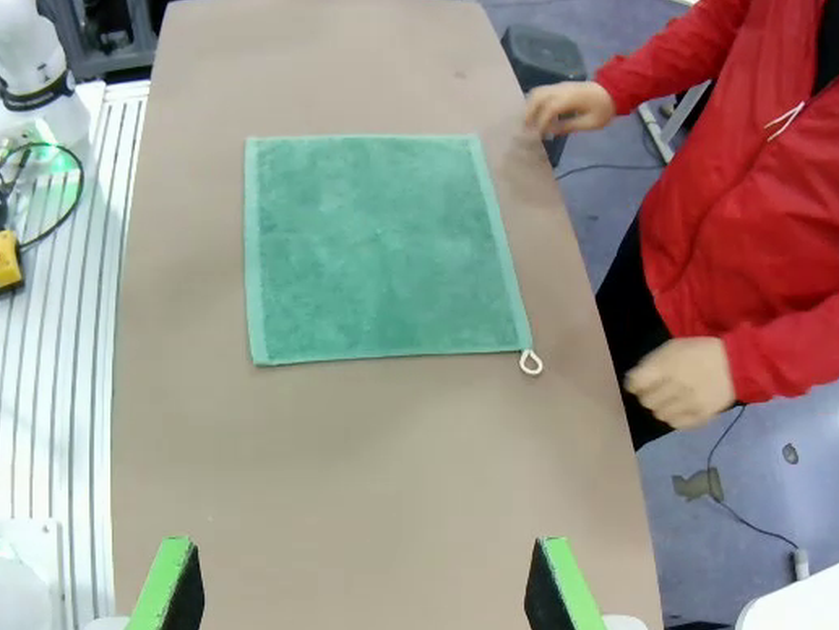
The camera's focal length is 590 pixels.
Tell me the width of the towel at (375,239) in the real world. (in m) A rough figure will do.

Roughly 0.34 m.

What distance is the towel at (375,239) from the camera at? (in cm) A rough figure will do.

Roughly 72 cm.

